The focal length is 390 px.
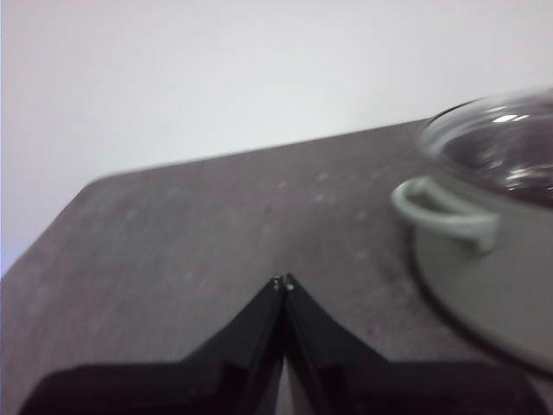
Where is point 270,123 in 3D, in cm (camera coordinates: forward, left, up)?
(78.8, 2.6, 17.1)

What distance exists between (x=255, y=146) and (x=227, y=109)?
3.64 inches

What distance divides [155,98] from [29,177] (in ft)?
0.971

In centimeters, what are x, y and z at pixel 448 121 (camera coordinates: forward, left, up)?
(35.1, -14.8, 7.7)

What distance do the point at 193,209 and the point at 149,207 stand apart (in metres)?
0.083

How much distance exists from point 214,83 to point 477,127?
515 mm

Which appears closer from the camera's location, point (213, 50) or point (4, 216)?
point (213, 50)

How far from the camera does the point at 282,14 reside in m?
0.704

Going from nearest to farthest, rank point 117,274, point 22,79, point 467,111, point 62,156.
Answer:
point 467,111 → point 117,274 → point 22,79 → point 62,156

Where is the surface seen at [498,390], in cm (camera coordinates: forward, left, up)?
(5.3, -2.9, -2.4)

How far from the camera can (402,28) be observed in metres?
0.735

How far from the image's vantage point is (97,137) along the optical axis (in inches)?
29.72

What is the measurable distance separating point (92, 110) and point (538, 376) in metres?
0.765

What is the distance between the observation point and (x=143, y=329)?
37.0 cm

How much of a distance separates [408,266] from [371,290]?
5.1 cm

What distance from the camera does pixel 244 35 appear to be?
0.713 m

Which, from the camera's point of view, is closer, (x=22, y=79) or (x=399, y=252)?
(x=399, y=252)

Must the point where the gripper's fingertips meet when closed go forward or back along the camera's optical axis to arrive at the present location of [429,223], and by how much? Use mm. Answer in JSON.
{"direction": "forward", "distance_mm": 108}

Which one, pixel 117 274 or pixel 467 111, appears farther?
pixel 117 274

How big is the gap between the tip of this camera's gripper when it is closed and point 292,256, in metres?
0.307

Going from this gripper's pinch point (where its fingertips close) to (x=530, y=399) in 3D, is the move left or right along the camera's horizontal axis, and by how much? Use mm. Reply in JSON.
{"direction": "right", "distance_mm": 33}

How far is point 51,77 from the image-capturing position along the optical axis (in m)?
0.700

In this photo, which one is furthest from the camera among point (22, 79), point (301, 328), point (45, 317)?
point (22, 79)

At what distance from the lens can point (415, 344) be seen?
0.307 meters

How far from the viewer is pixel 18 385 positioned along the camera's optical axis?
0.331 m

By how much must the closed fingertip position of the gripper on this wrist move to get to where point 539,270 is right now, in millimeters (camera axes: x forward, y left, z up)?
(89, -145, -8)

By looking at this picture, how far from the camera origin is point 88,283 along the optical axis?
1.489 feet
